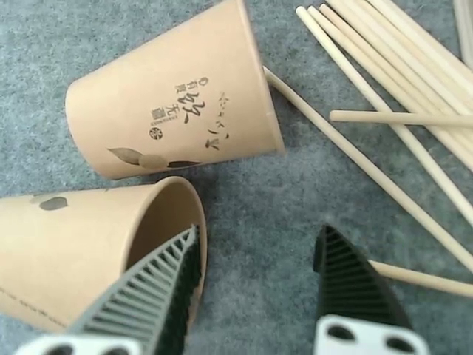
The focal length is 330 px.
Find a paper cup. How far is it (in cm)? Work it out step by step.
Pixel: (185, 101)
Edges: (69, 127), (263, 73)
Apparent size = √((263 − 69)² + (127 − 73)²) = 201 px
Actual size ≈ 7.8 cm
Distance = focal length × actual size ÷ apparent size = 330 × 7.8 ÷ 201 = 12.8 cm
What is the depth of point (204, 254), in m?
0.16
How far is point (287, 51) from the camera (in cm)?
18.8
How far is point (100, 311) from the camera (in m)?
0.08
